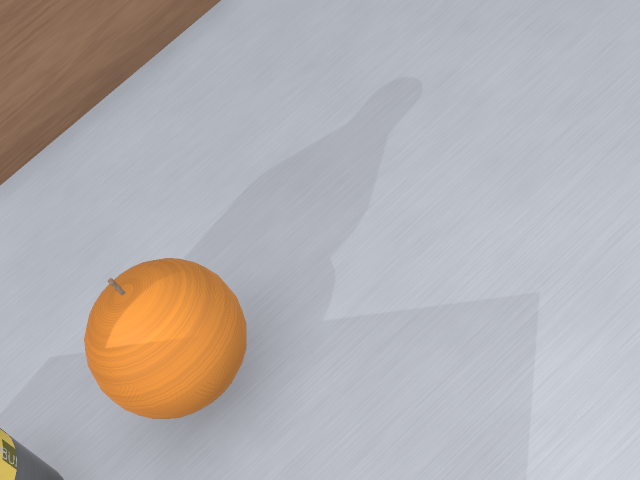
Query: Give me the depth of pixel (123,361). Report lengths in inches. No need to be exact.
Result: 16
Query: nearer the camera? pixel (178,288) or pixel (160,248)
Result: pixel (178,288)
Query: Camera-to-pixel (189,350) range? Report lengths in inches. No need to be exact.
Result: 16
